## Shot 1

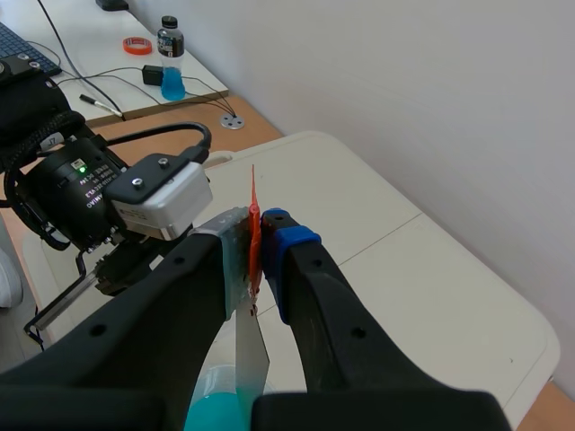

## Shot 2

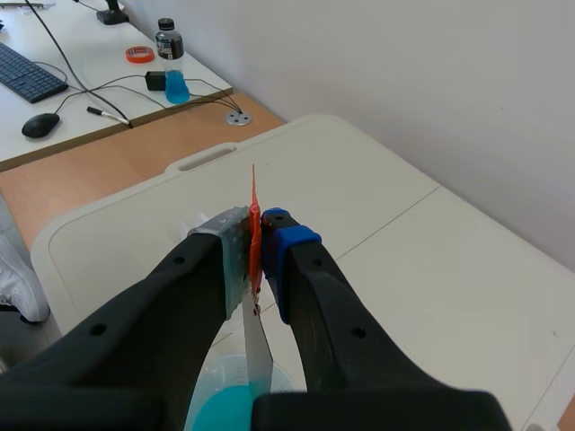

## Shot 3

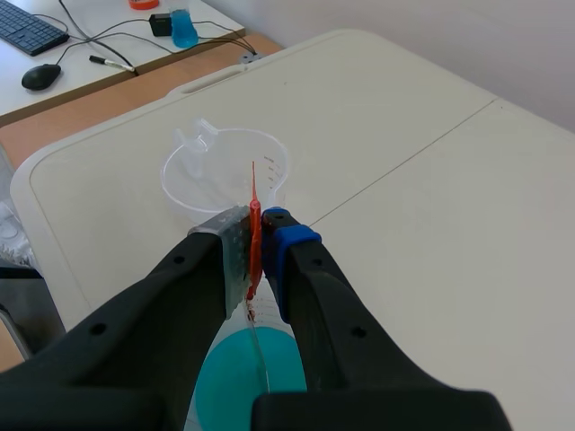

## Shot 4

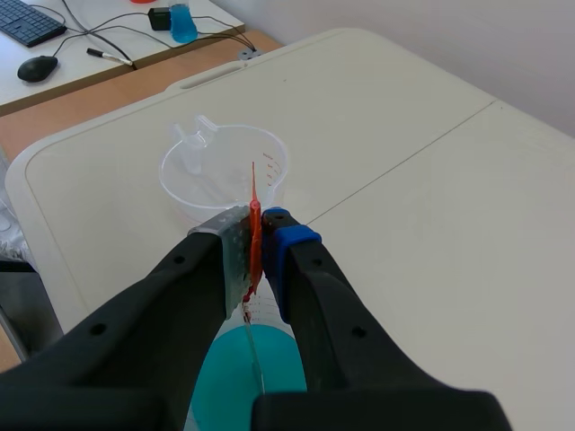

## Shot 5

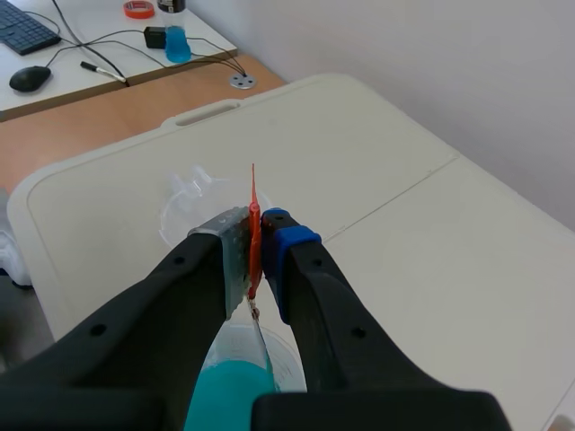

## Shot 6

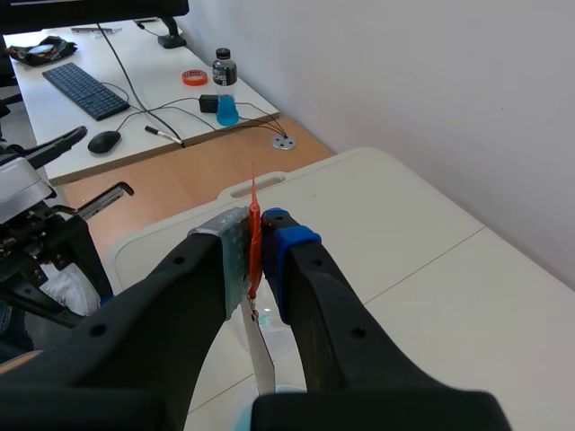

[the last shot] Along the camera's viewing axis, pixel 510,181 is 0.651 m out.
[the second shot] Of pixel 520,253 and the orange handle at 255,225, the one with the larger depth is pixel 520,253.
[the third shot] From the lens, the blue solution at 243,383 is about 0.229 m away.
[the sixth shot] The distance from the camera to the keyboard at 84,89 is 1.203 m.
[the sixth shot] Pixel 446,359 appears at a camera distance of 0.416 m.
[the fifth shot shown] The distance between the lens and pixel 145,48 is 1.020 m.
